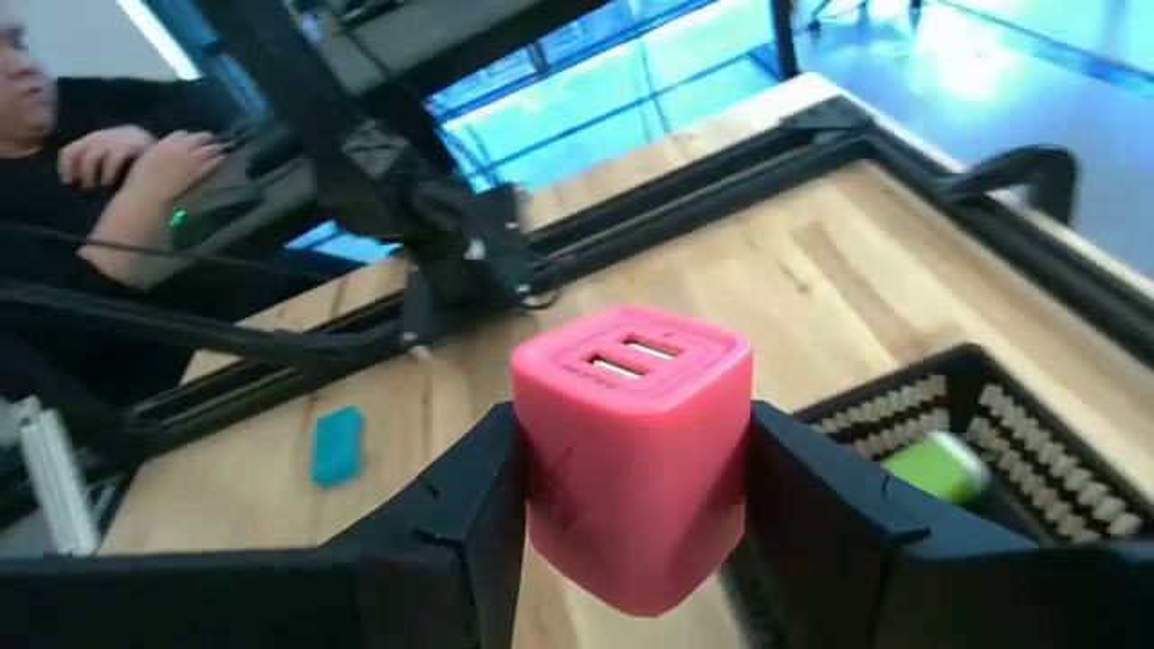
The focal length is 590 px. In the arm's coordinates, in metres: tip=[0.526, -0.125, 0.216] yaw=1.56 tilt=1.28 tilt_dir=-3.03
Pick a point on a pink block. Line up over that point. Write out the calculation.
Pink block: pixel (633, 446)
Where the gripper would land: (646, 427)
Error right in the picture ≈ 0.003 m
Error up in the picture ≈ -0.020 m
Picture right, in the arm's axes = (cos(yaw), sin(yaw)) = (cos(1.56), sin(1.56)) = (0.011, 1.000)
Picture up, in the arm's axes = (-sin(yaw), cos(yaw)) = (-1.000, 0.011)
Move = error right × picture right + error up × picture up = 0.003 × (0.011, 1.000) + (-0.020) × (-1.000, 0.011) = (0.020, 0.003) m
Target = tip + move = (0.526, -0.125) + (0.020, 0.003) = (0.546, -0.122) m
Distance to move = √(0.020² + 0.003²) = 0.02022 m
Lined up before moving (within 0.02 m)? 0.02022 ≥ 0.02, so no
